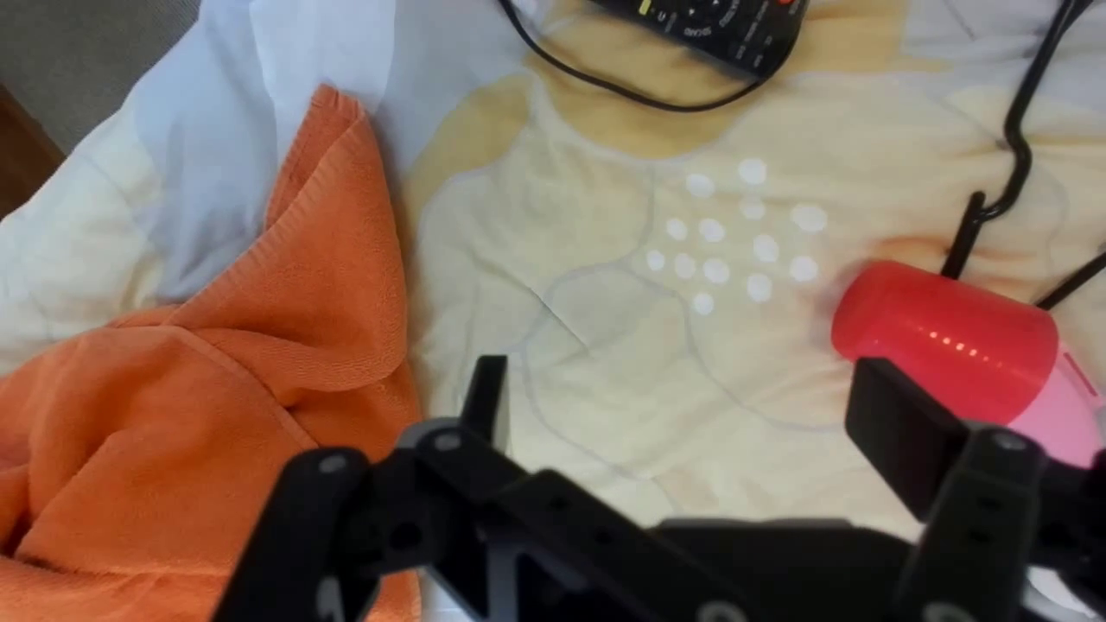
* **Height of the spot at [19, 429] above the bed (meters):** 0.067
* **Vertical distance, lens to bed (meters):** 0.383
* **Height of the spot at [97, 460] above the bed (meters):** 0.113
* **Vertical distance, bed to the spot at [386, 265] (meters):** 0.026
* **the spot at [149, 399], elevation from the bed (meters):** 0.076
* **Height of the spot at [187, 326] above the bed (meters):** 0.036
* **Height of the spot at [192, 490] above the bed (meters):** 0.103
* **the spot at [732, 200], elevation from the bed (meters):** 0.000
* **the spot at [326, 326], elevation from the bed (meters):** 0.033
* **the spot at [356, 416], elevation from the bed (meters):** 0.036
